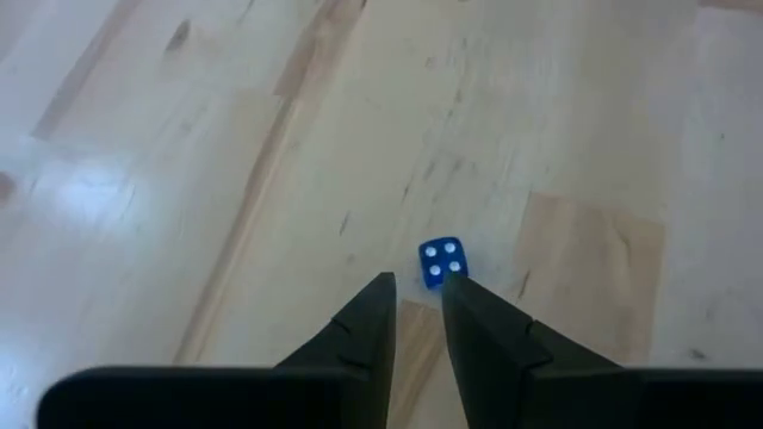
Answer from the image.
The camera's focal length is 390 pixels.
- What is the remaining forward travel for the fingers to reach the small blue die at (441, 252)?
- 0.7 in
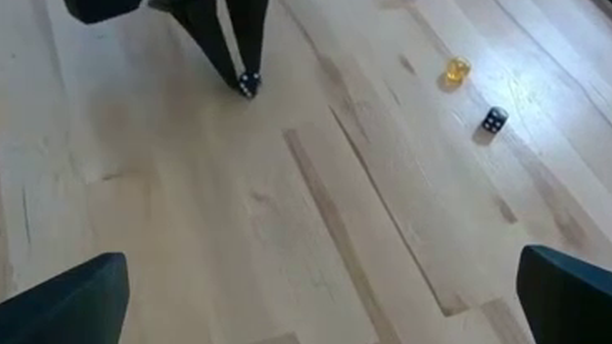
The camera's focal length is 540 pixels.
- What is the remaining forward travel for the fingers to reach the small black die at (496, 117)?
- 11.8 in
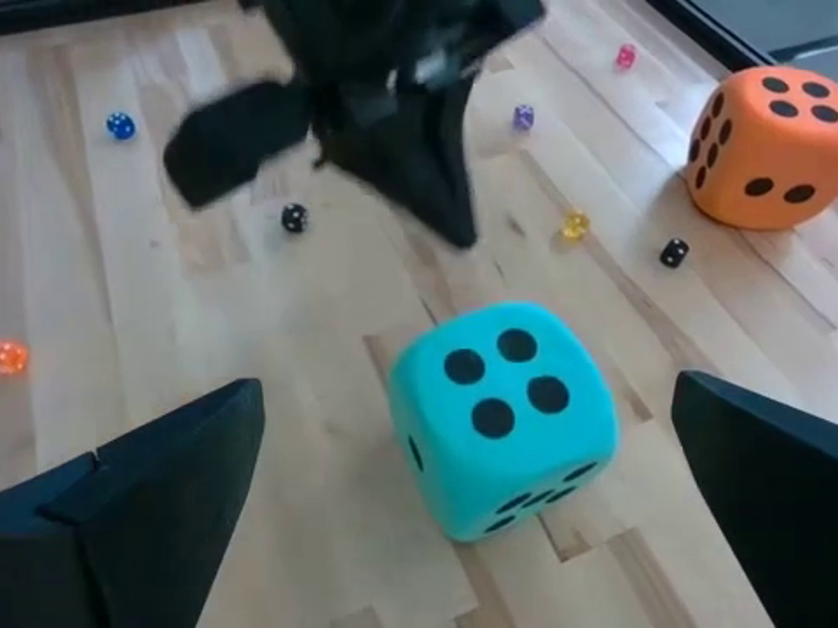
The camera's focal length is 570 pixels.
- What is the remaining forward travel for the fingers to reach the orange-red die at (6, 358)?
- 7.2 in
